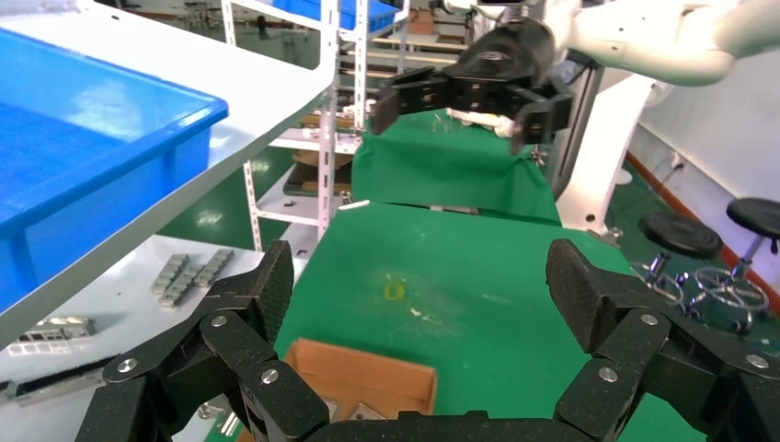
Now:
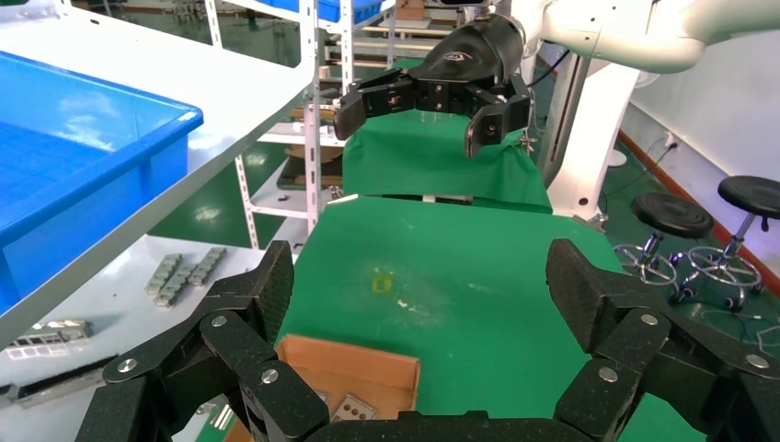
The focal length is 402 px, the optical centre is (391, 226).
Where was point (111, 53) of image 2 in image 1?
[131, 49]
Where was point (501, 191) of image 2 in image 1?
[511, 203]
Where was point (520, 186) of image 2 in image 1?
[529, 199]
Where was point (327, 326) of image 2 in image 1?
[339, 332]
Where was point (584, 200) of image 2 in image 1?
[591, 216]
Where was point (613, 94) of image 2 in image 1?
[626, 108]
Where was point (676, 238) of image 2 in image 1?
[684, 259]
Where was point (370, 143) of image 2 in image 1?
[380, 151]
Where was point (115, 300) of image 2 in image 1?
[119, 298]
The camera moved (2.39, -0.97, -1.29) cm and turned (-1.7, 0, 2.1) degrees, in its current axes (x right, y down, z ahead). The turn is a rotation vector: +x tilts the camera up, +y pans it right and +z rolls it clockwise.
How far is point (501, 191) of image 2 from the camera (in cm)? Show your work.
Same point in image 1: (511, 203)
Lens distortion: small
Without the rotation = (511, 203) rotated by (1.7, 0, -2.1) degrees = (510, 187)
Disparity in x = 510 - 501 = 9 px, too small to triangulate
Depth by eye ≈ 138.8 cm
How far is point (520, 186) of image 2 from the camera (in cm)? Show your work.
Same point in image 1: (529, 199)
Lens distortion: small
Without the rotation = (529, 199) rotated by (1.7, 0, -2.1) degrees = (528, 182)
Disparity in x = 528 - 520 = 8 px, too small to triangulate
Depth by eye ≈ 134.5 cm
